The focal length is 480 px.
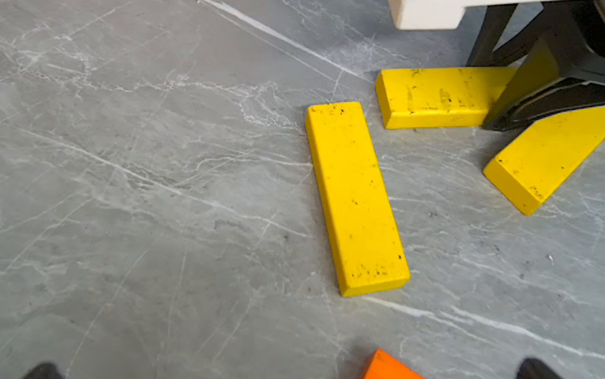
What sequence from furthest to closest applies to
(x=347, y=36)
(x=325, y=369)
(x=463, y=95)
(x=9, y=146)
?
(x=347, y=36) → (x=463, y=95) → (x=9, y=146) → (x=325, y=369)

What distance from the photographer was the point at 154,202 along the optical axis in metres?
0.24

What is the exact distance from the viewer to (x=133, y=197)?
9.28 inches

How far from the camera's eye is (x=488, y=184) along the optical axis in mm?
260

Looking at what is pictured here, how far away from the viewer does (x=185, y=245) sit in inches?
9.02

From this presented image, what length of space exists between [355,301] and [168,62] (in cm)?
16.1

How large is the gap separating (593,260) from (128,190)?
231 millimetres

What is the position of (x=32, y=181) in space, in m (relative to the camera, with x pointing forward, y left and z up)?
(0.234, 0.131, 0.005)

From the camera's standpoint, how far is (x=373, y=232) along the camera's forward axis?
0.23m

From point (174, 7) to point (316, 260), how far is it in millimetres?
174

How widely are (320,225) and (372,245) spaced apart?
1.17 inches

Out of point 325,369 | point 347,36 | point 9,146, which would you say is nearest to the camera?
point 325,369

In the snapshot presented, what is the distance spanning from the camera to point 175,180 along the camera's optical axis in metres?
0.24

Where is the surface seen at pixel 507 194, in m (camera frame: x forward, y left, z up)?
(0.256, -0.106, 0.000)

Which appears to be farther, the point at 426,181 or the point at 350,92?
the point at 350,92

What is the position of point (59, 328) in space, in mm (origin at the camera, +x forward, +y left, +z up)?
(209, 101, -52)

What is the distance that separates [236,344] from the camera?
21.4cm

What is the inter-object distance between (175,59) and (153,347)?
14.6 cm

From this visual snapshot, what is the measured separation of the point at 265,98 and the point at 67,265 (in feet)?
0.41

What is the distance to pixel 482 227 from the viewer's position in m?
0.25

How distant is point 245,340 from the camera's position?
21.5cm

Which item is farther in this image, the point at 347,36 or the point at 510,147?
the point at 347,36

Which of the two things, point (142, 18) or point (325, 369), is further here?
point (142, 18)
